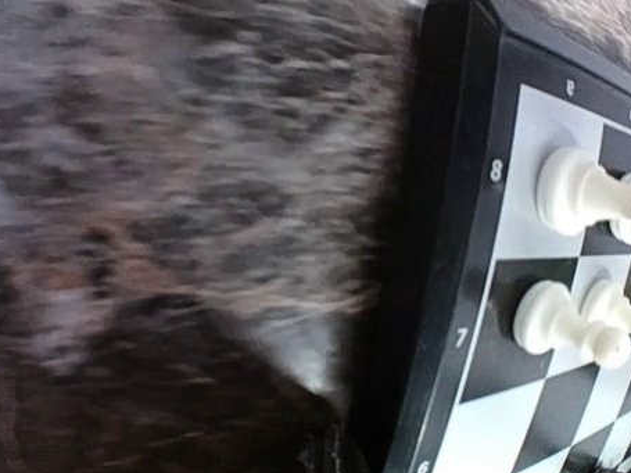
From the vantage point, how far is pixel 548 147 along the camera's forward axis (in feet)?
0.302

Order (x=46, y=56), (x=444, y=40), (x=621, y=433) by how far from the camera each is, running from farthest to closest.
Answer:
(x=621, y=433)
(x=444, y=40)
(x=46, y=56)

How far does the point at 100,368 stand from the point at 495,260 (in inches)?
2.98

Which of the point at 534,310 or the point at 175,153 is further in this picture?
the point at 534,310

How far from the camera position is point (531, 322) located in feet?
0.316

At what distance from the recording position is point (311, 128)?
0.262 ft

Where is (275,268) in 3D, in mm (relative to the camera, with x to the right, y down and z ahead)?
(-7, 6, 84)

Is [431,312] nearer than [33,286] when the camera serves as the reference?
No

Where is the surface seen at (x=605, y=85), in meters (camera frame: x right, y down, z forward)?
(0.073, -0.037, 0.100)

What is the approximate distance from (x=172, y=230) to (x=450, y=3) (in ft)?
0.209

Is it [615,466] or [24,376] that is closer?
[24,376]

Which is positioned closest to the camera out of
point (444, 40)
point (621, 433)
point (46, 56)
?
point (46, 56)

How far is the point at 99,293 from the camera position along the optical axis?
70mm

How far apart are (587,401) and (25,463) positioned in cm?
15.1

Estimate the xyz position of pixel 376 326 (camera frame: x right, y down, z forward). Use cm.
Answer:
(1.3, 1.9, 9.7)

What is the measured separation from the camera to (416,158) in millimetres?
86

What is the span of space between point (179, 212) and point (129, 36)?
0.094 feet

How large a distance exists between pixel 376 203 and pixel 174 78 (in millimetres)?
44

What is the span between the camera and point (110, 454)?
0.255 feet

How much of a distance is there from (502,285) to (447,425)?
0.107 ft

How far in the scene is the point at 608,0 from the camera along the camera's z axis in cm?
11.2

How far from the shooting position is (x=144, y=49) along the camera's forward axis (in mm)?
64

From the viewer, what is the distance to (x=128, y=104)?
0.215 ft
